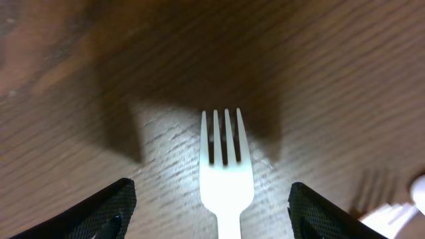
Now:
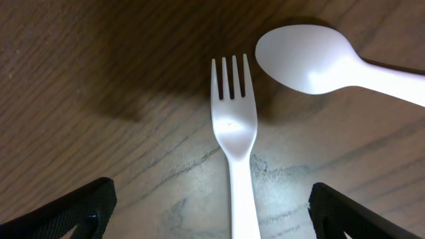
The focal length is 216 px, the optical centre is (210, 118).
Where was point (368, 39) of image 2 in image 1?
out of view
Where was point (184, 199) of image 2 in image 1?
out of view
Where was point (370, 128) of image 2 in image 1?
out of view
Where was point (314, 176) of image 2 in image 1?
out of view
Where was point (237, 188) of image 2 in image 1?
out of view
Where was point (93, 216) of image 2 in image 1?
on the gripper
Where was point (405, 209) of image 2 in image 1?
out of view
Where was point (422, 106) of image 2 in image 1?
out of view
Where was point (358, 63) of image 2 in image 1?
out of view
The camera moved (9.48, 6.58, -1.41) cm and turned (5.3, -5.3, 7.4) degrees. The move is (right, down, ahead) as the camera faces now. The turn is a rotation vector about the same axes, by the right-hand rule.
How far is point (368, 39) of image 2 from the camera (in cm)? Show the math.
Same point in image 1: out of view, so can't triangulate
Depth by eye ≈ 11.1 cm
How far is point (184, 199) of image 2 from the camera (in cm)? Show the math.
Same point in image 1: out of view, so can't triangulate
Depth by eye ≈ 14.3 cm
